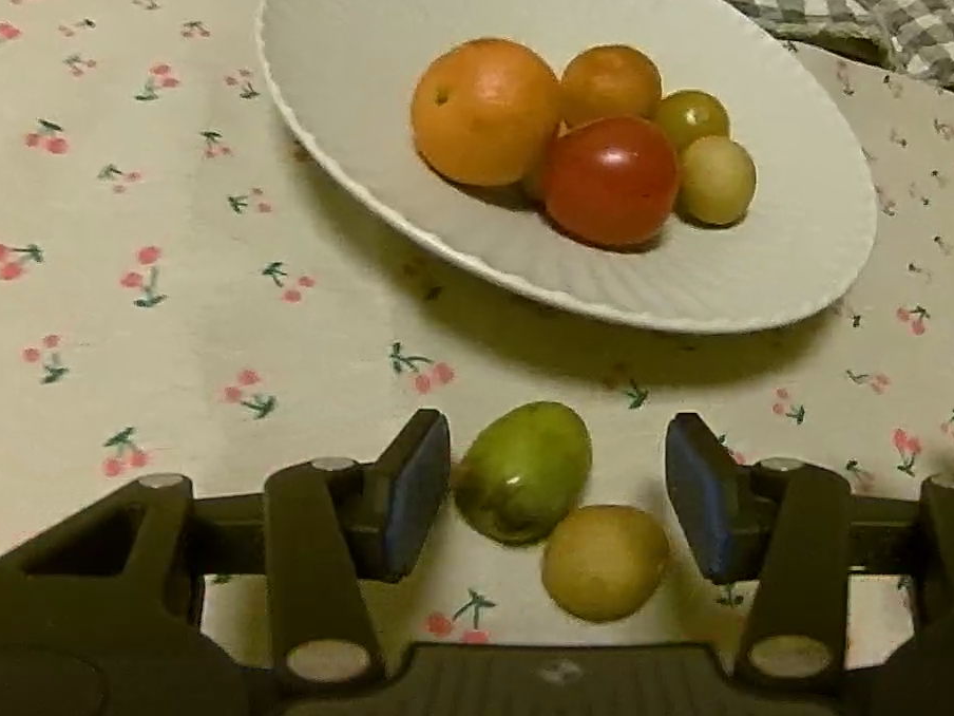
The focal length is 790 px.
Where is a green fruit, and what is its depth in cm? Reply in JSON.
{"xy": [525, 470], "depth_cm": 16.4}
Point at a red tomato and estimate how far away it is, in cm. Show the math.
Location: (609, 182)
Edge pixels: (540, 183), (679, 183)
Span in pixels = 679 - 540 = 139 px
Physical span ≈ 3.9 cm
Distance from the camera = focal length * physical span / span in pixels = 790 * 3.9 / 139 = 22.2 cm
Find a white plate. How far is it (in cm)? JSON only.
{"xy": [369, 0], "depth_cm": 25.7}
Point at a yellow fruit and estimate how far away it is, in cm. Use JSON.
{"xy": [604, 562], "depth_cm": 15.6}
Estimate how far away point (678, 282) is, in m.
0.213
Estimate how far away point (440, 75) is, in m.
0.208
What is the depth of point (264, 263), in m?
0.194
